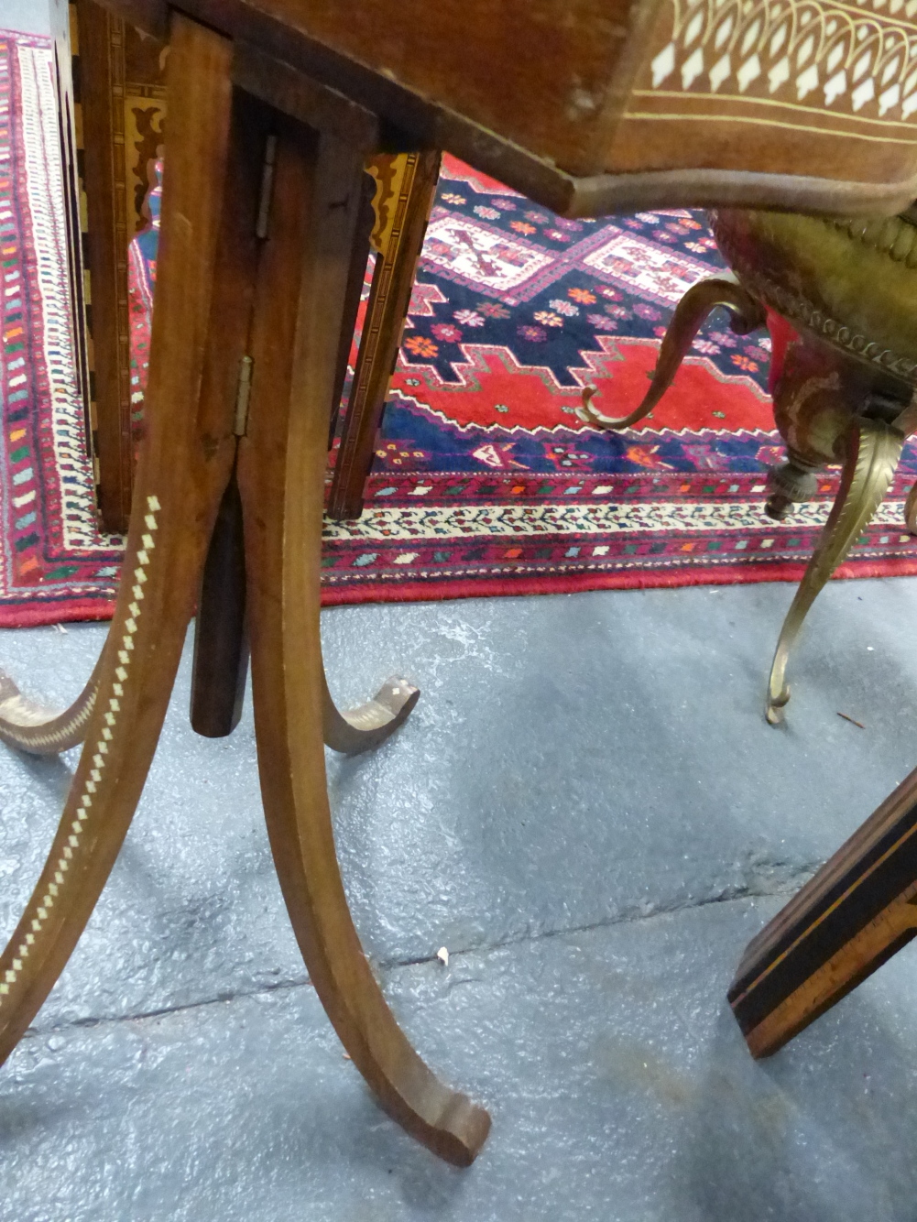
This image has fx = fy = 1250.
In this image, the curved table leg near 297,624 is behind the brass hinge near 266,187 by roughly 0.113 m.
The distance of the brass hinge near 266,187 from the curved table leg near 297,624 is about 0.257 m.
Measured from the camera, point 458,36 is 0.538 m away.
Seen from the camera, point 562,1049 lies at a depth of 1.020 m.
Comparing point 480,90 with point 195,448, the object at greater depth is point 195,448.
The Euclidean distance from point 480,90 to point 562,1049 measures 0.756 m.
